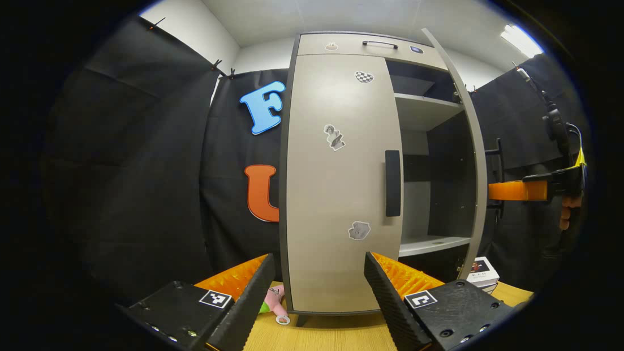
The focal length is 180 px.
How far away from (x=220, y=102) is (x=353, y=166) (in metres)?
0.82

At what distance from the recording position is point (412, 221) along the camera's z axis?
0.58 m

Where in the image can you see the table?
(332, 345)

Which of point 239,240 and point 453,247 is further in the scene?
point 239,240

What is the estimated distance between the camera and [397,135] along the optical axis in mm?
349

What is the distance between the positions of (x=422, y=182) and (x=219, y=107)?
1004 mm

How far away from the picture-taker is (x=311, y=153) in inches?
14.06

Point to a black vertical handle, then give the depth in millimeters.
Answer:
(392, 183), 310 millimeters

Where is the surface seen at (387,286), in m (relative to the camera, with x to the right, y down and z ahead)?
(0.044, 0.077, 0.083)

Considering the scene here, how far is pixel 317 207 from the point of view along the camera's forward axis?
1.144 ft

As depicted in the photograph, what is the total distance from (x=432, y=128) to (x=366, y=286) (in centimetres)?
61.2

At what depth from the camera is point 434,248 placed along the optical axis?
0.35 metres

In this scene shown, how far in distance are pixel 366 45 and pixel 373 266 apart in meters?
0.58

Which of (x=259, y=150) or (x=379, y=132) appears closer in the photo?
(x=379, y=132)

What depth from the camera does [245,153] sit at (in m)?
0.79

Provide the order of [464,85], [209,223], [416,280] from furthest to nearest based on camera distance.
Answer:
[209,223] > [464,85] > [416,280]

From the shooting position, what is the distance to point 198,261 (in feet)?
1.95

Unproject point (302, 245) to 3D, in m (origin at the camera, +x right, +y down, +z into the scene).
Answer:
(-0.022, 0.163, 0.345)

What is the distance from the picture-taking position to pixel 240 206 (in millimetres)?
753

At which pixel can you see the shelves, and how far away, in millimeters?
(428, 107), 378 millimeters
